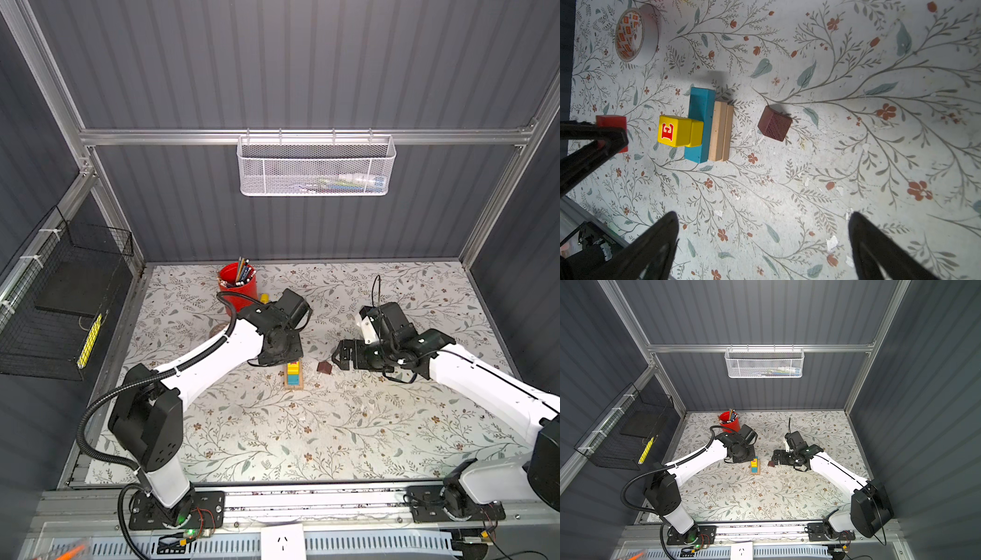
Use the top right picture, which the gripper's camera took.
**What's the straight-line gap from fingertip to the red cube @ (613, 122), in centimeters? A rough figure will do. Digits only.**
15

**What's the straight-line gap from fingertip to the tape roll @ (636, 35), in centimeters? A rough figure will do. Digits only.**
41

